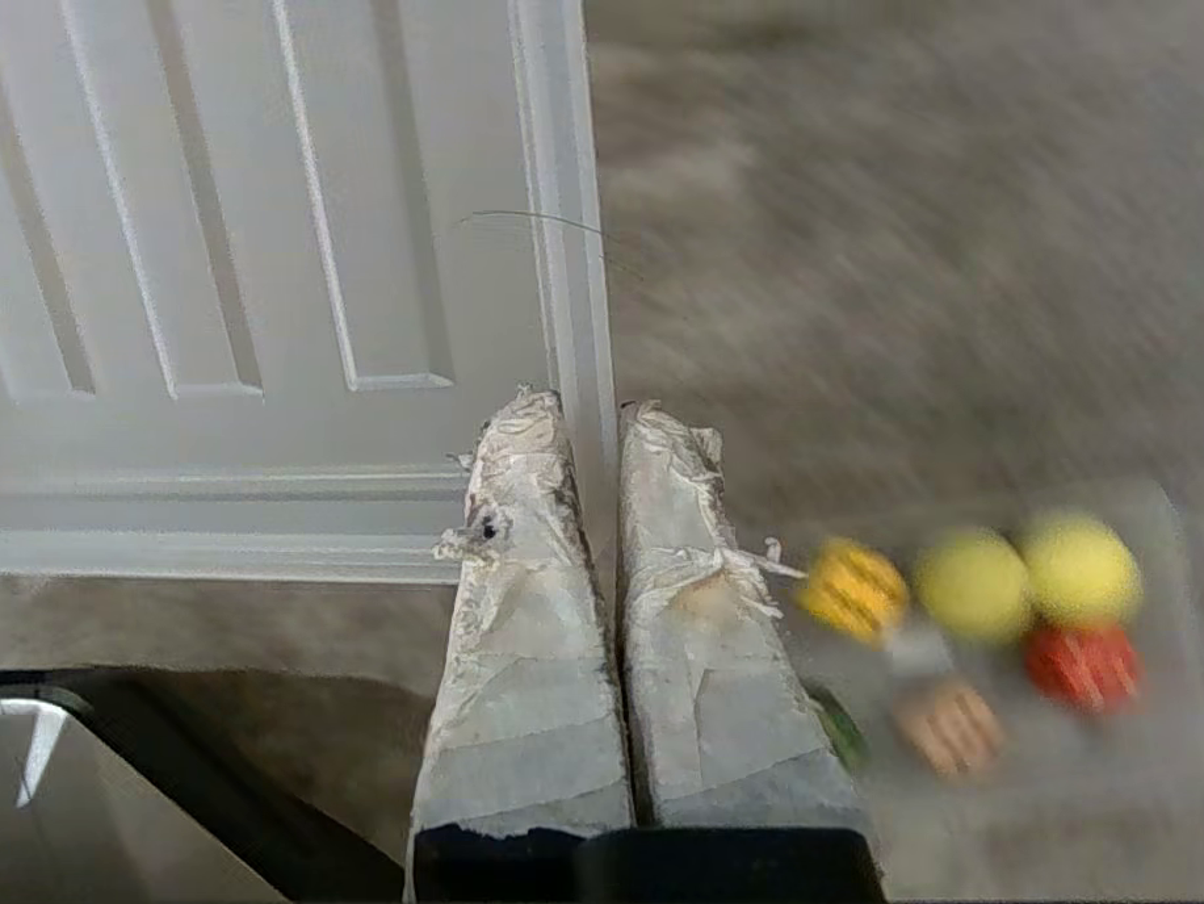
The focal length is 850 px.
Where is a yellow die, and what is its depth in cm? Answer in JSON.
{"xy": [852, 590], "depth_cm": 54.6}
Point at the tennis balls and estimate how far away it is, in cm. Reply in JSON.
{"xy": [1014, 573], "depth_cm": 54.1}
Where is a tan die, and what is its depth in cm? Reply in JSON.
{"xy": [947, 725], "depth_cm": 54.3}
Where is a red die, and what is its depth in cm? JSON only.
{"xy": [1082, 665], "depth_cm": 54.0}
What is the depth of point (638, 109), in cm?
62.9
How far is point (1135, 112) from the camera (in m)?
0.609
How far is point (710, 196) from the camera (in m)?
0.622
